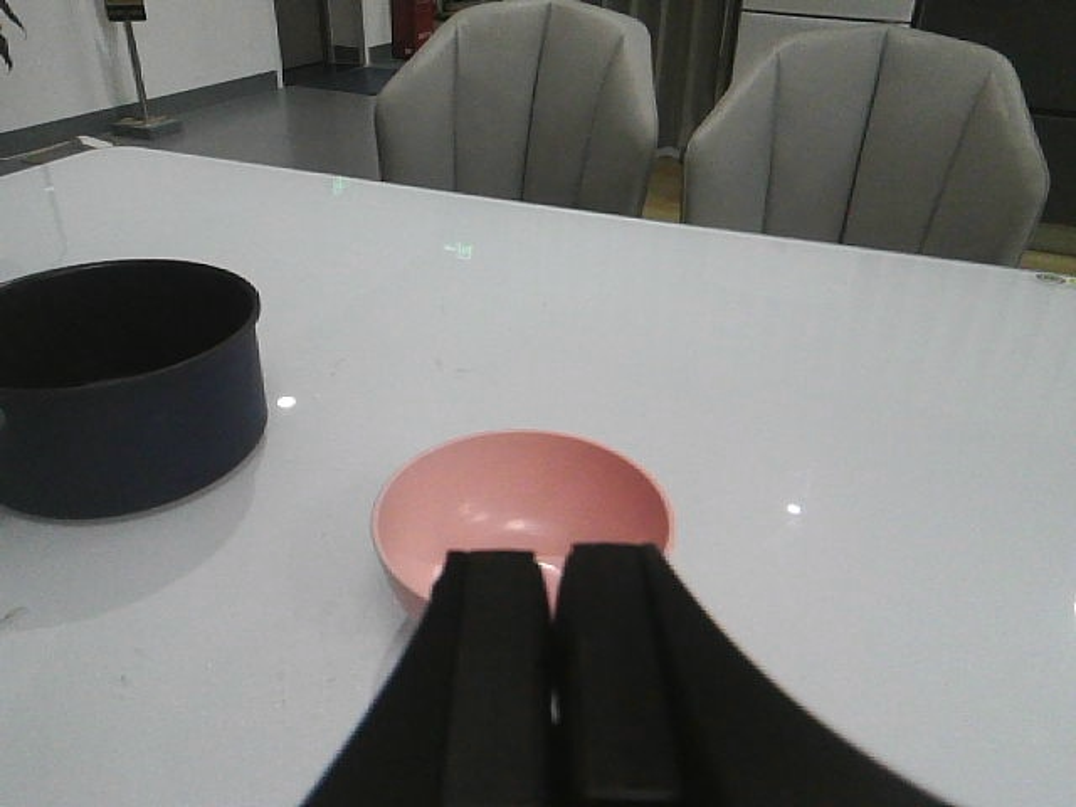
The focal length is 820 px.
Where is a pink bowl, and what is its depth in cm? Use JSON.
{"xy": [523, 513], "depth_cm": 42.2}
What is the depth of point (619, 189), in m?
1.28
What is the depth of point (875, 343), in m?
0.66
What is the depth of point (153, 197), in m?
0.91
